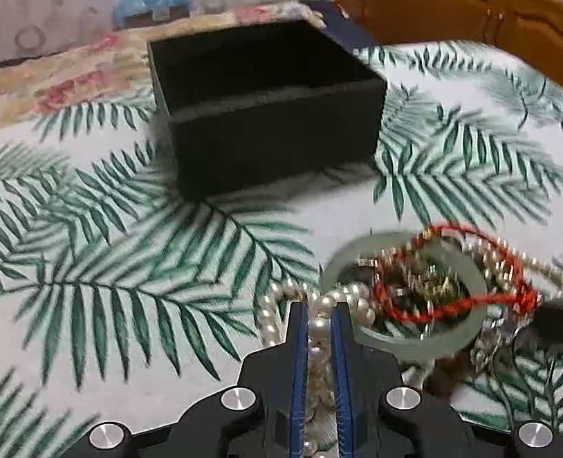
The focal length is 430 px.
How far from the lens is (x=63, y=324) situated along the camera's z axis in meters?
0.187

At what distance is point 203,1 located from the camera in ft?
6.183

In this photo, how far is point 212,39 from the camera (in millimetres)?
300

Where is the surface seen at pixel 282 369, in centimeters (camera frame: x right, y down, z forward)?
(0.0, 3.3, 9.5)

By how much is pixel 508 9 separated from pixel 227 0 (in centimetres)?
135.7

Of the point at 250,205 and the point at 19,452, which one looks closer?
the point at 19,452

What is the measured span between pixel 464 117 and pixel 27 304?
1.102 feet

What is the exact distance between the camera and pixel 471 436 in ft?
0.221

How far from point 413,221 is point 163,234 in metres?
0.141

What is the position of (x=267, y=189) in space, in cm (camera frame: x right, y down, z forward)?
(-0.9, -2.3, 25.5)

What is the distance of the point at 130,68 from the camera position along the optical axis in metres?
1.084

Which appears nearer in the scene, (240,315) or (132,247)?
(240,315)

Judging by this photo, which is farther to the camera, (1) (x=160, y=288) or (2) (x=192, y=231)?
(2) (x=192, y=231)

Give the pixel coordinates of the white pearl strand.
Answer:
[321, 361]

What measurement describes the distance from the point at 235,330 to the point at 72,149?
0.199 meters

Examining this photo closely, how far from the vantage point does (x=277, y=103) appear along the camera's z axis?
0.715ft

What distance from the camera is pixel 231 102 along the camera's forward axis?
0.328 metres

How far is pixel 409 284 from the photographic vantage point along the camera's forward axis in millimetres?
181
